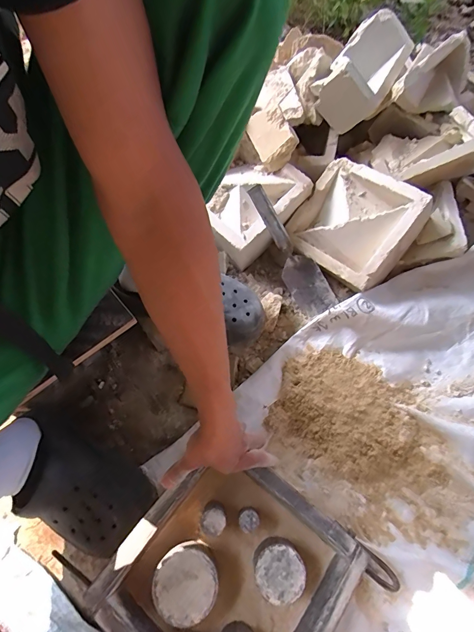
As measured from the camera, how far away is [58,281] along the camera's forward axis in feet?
1.187

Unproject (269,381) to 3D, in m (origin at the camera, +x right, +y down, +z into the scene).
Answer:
(0.054, 0.109, 0.600)

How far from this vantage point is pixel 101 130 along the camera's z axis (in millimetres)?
211

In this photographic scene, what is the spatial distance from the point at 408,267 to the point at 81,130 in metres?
0.644

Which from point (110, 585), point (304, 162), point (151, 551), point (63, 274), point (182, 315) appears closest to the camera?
point (182, 315)

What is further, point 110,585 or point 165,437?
point 165,437

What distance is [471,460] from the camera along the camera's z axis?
0.571 metres

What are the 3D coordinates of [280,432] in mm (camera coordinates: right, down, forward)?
(74, 195, 598)

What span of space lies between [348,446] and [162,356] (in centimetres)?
34.6

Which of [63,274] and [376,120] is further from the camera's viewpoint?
[376,120]

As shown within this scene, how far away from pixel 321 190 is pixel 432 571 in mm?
639

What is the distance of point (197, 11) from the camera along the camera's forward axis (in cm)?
20.7

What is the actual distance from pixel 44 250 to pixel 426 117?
72.1 centimetres

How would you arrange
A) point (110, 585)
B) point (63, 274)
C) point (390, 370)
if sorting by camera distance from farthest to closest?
point (390, 370) > point (110, 585) > point (63, 274)

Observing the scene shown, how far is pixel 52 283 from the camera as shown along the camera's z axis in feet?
1.182

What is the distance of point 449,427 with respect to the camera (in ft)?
1.926

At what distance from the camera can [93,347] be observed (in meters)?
0.519

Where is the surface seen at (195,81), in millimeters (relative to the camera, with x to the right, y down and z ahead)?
(-28, -157, 239)

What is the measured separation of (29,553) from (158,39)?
64.9 cm

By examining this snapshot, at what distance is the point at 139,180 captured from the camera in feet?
0.772

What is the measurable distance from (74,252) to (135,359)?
325mm

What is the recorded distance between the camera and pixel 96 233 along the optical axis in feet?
1.127

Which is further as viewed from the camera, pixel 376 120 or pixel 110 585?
pixel 376 120
